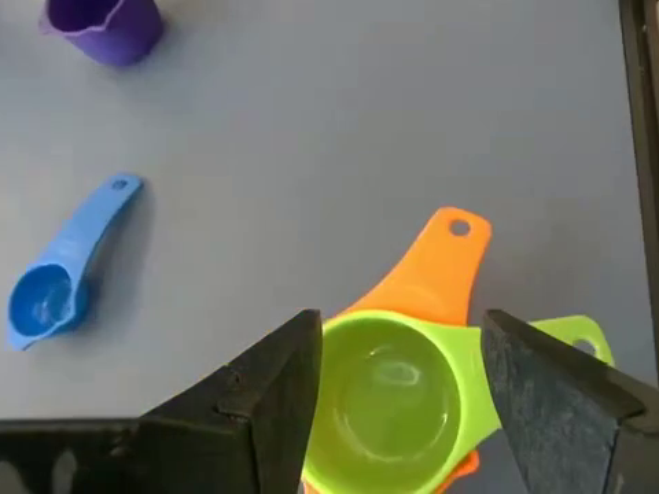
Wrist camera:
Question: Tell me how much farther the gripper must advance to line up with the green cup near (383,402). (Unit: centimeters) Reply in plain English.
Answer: The axial distance from the jaws to the green cup near (383,402) is 7.9 centimeters.

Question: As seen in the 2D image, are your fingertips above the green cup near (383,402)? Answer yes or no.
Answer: Yes.

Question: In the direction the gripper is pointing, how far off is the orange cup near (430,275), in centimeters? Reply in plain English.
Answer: The orange cup near (430,275) lies ahead of the gripper tips, along the gripper axis, by 8.2 centimeters.

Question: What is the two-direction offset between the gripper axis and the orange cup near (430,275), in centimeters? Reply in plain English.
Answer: To center the orange cup near (430,275) on the tool axis, the gripper moves 1.9 centimeters to the right and 2.1 centimeters down.

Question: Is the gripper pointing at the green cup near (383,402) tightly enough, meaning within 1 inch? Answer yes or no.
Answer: no

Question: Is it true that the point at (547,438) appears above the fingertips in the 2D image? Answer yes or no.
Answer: No.

